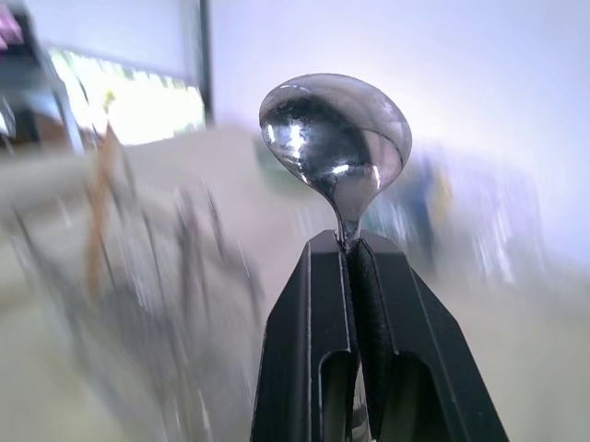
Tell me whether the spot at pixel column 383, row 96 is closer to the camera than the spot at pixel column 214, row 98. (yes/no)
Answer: yes
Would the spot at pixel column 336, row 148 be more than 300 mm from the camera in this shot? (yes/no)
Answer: no
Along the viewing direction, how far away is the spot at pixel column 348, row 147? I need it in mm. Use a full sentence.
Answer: From the viewpoint of this photo, the spot at pixel column 348, row 147 is 101 mm away.
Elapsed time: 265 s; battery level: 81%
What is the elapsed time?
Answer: 265 s
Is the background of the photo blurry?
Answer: Yes, the background is blurry.
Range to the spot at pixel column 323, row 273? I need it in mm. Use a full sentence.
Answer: The camera is separated from the spot at pixel column 323, row 273 by 72 mm.
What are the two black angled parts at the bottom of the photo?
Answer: The gripper's fingers.
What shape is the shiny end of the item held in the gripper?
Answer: It is a rounded oval.
